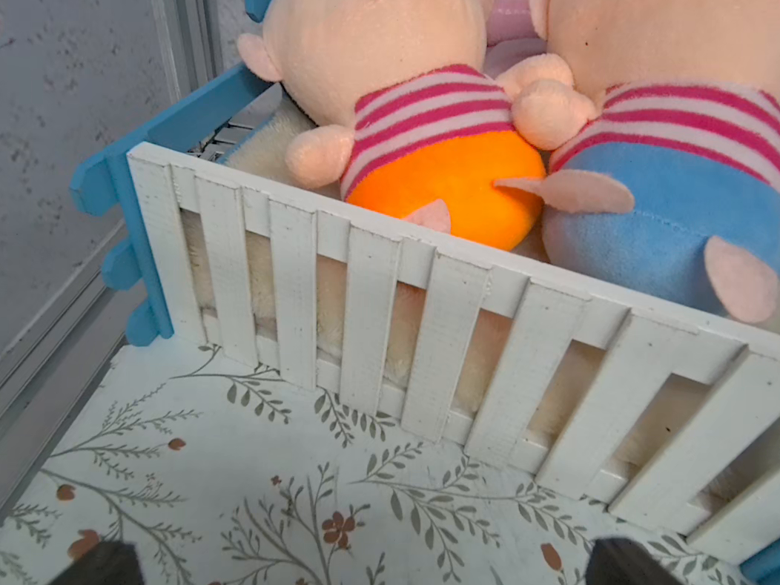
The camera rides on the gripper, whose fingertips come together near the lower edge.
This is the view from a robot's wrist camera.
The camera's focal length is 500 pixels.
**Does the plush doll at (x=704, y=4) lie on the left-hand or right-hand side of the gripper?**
Right

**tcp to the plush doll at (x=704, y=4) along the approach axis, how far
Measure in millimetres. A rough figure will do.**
138 mm

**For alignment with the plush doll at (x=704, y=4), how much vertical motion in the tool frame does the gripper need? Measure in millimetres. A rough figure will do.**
91 mm up

